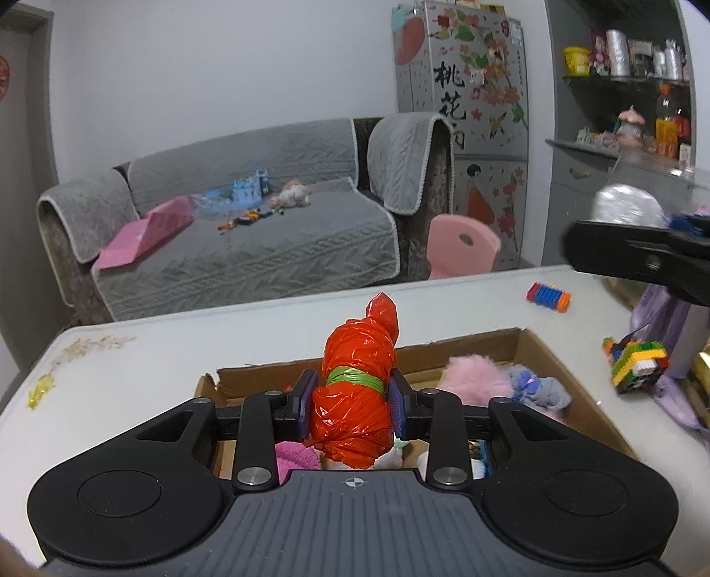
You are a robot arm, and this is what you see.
Relative to the camera, the spot at pixel (483, 424) sits at a depth of 93 mm.
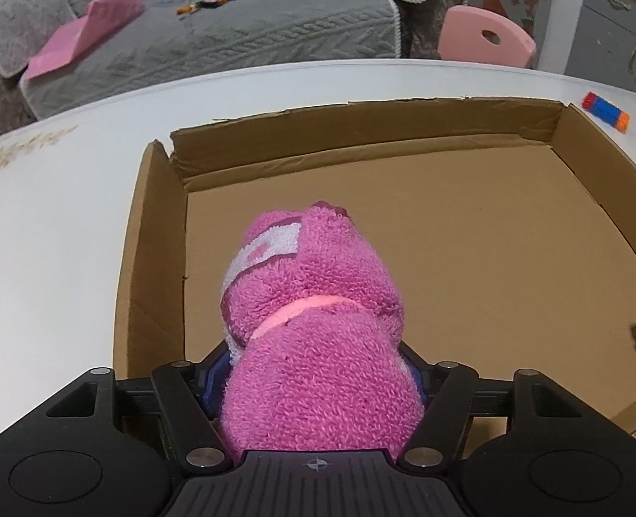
Relative to the camera, the spot at pixel (488, 33) sits at a depth of 635 mm.
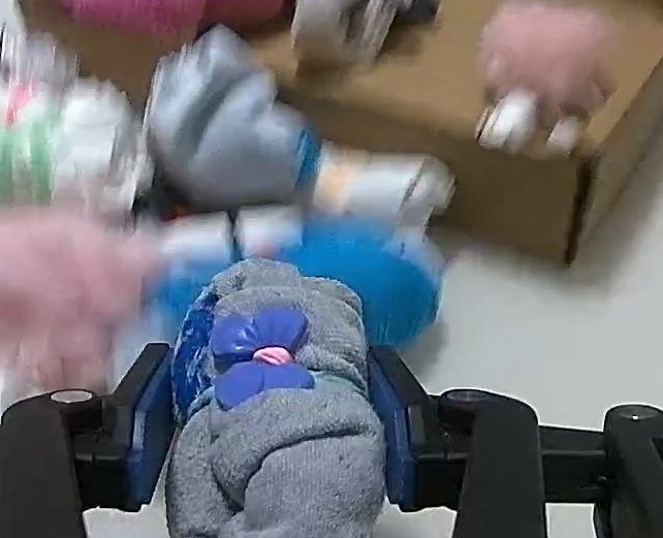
Relative to the camera, the spot at pixel (293, 497) sits at a depth of 103 mm.
